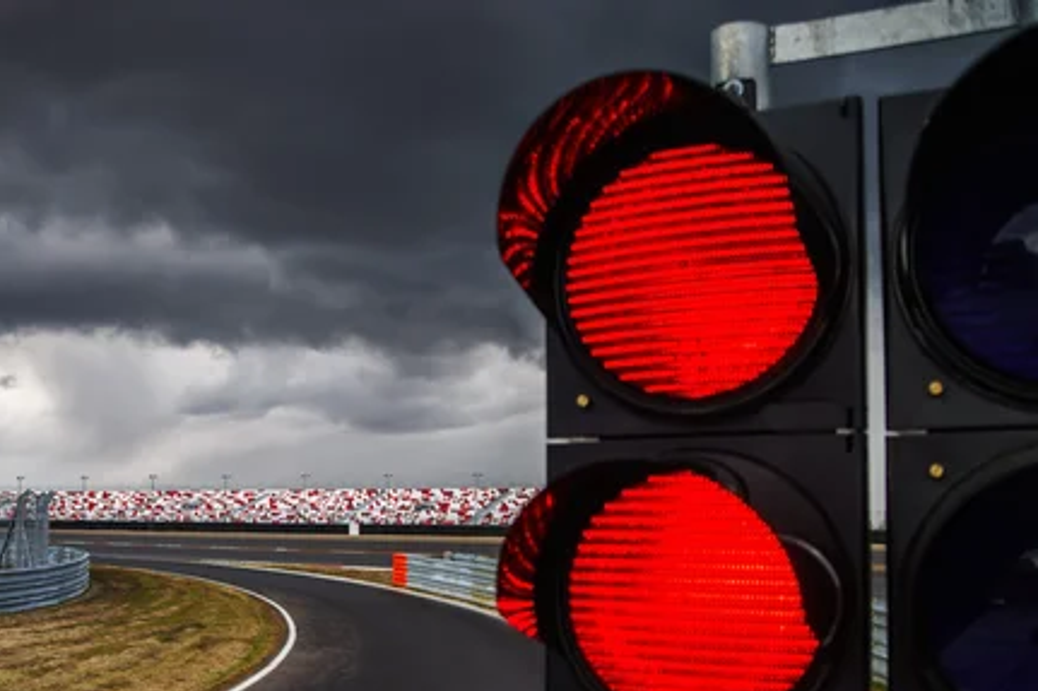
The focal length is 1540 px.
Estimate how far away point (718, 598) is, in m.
1.184
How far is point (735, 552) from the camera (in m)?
1.183
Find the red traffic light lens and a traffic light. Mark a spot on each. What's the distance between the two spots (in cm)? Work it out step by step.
Red traffic light lens: pixel (689, 273), depth ≈ 118.6 cm
Traffic light: pixel (702, 492), depth ≈ 118.7 cm
Offset in the image plane ≈ 16.9 cm
Depth offset = 118.7 - 118.6 = 0.1 cm
Distance = sqrt(offset in the image plane^2 + depth offset^2) = sqrt(16.9^2 + 0.1^2) = 16.9 cm
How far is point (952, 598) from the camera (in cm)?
116.6
